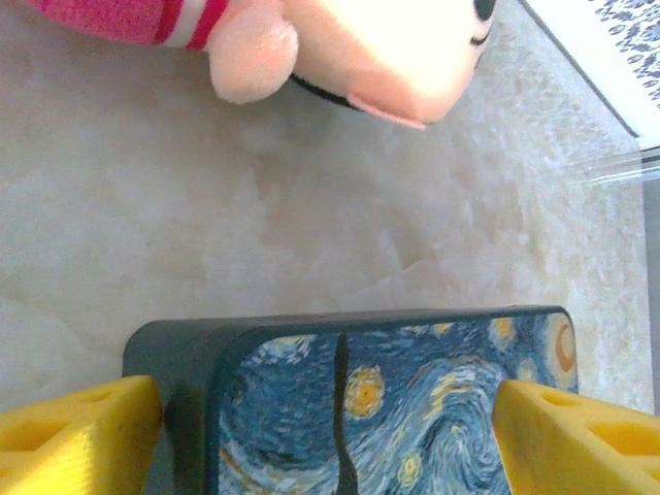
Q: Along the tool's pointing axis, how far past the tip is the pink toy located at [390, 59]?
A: Approximately 0.081 m
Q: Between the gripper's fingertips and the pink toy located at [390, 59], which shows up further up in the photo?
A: The pink toy located at [390, 59]
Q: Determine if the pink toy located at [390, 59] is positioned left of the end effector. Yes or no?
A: No
